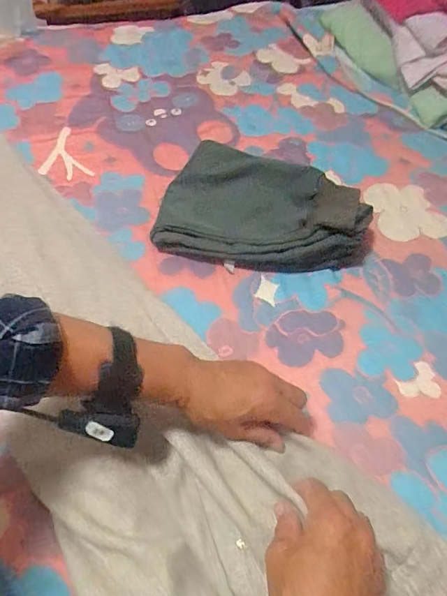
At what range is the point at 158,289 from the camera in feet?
1.841

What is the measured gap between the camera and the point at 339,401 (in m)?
0.487

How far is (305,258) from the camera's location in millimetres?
564

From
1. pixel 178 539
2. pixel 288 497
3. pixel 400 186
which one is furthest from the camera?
pixel 400 186

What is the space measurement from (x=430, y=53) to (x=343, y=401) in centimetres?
70.6

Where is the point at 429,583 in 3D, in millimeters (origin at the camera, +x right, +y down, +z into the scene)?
(192, 265, 367)

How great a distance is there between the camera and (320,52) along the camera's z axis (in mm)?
885

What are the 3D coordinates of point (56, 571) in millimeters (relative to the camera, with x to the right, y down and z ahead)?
(-159, 262, 378)

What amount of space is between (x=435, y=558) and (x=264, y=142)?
66.2 cm

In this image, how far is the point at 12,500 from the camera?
1.346ft

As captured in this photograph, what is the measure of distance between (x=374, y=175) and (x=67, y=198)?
0.527m

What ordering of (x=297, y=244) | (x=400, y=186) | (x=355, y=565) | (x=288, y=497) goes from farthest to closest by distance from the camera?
(x=400, y=186)
(x=297, y=244)
(x=288, y=497)
(x=355, y=565)

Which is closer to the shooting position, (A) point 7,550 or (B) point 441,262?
(A) point 7,550

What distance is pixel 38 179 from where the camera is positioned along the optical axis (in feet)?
2.199

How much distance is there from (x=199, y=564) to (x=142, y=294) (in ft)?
1.015

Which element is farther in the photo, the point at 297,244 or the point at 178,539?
the point at 297,244

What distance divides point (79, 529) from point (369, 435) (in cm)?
32.8

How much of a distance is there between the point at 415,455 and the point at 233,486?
22.1 cm

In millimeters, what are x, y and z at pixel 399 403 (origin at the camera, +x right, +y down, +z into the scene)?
(217, 130, 487)

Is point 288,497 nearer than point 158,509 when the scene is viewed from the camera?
Yes

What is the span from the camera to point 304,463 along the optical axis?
1.320ft

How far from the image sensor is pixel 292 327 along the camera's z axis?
0.540m

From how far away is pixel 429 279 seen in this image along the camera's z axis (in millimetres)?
589
